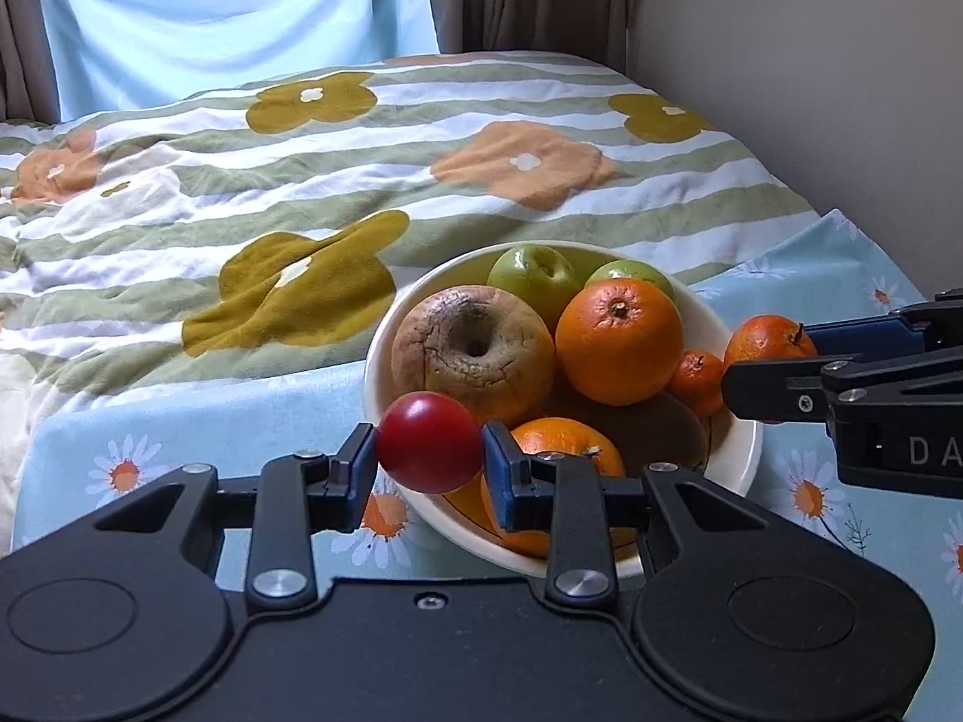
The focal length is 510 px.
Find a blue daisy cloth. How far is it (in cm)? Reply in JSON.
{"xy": [830, 273], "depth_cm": 33.4}
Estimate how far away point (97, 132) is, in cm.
88.5
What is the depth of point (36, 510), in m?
0.207
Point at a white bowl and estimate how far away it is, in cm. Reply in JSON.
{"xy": [731, 465], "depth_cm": 20.2}
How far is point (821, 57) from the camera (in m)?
0.659
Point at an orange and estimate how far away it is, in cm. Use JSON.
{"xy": [620, 331], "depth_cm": 19.7}
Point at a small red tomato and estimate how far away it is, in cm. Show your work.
Location: (429, 443)
Edge pixels: (391, 405), (467, 482)
Size in pixels = sqrt((467 - 391)**2 + (482 - 405)**2) = 108 px
Actual size ~ 3.1 cm
Distance from the camera = focal length * actual size / size in pixels = 510 * 3.1 / 108 = 14.6 cm
